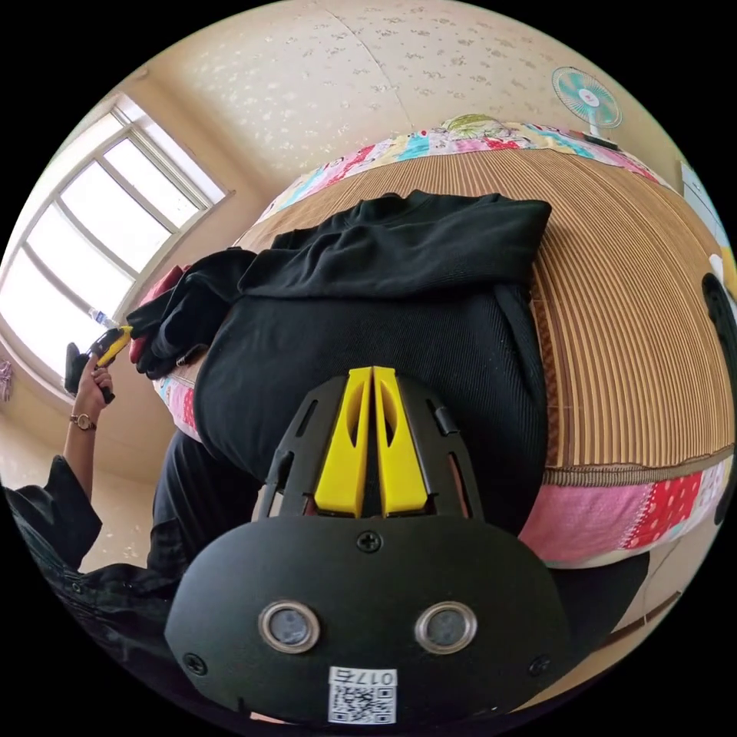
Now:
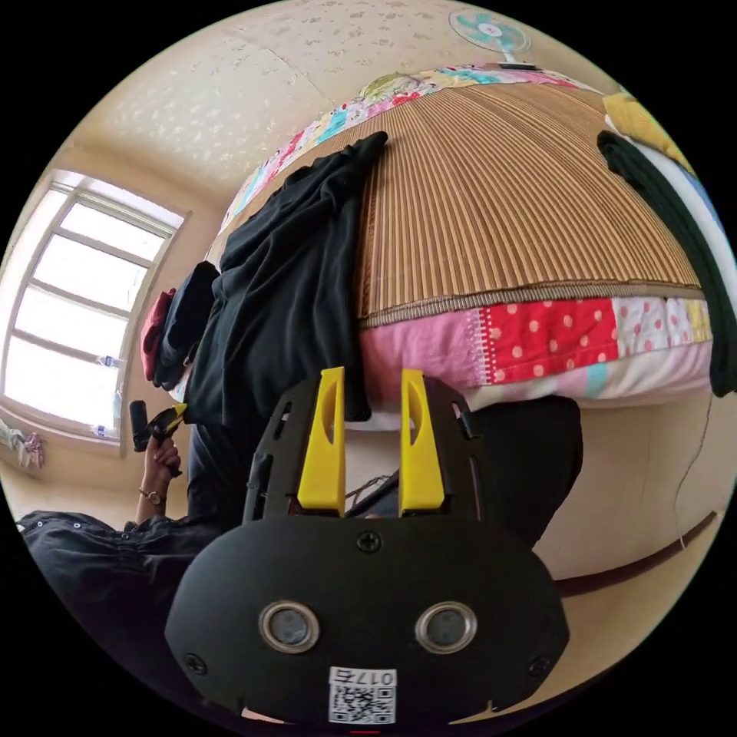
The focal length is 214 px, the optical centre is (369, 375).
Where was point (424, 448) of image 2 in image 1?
moved
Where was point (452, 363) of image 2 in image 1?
[610, 533]
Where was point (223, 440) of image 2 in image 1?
[210, 486]
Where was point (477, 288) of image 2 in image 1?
[652, 460]
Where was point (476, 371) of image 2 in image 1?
[620, 538]
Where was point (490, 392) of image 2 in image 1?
[617, 554]
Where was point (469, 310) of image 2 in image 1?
[642, 483]
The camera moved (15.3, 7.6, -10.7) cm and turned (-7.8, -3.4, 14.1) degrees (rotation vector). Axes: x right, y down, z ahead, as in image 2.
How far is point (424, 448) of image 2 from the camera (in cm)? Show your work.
In image 1: it moved, so can't triangulate
Depth ≈ 7.5 cm
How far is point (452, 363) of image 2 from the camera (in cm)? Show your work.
In image 1: (610, 533)
Lens distortion: too large to triangulate
Depth ≈ 17.6 cm
